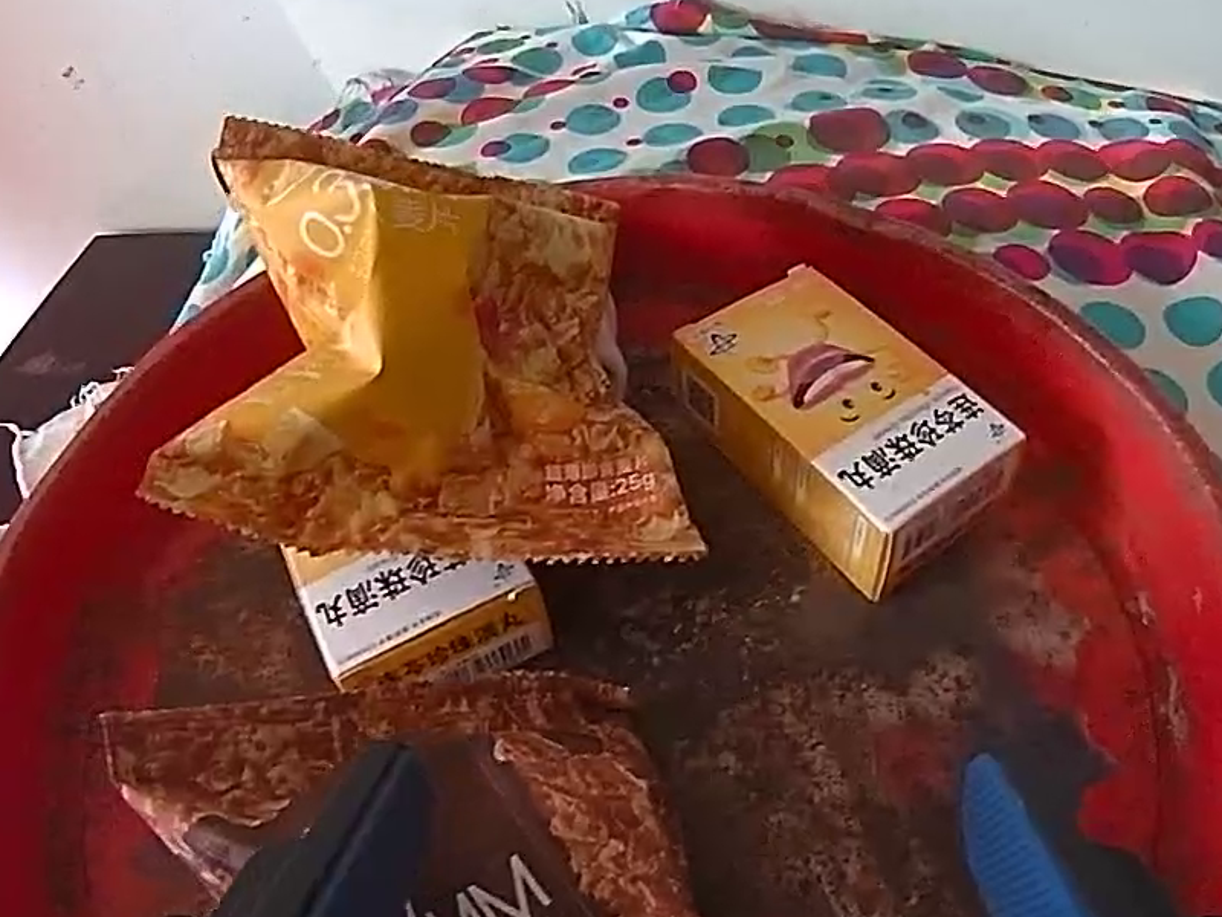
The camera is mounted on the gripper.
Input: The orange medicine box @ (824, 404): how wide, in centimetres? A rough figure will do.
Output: 6 cm
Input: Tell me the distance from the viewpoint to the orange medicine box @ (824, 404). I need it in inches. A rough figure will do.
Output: 9 in
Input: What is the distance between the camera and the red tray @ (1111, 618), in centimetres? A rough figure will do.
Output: 23 cm
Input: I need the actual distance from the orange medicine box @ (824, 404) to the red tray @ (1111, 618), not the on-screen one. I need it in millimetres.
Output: 95 mm
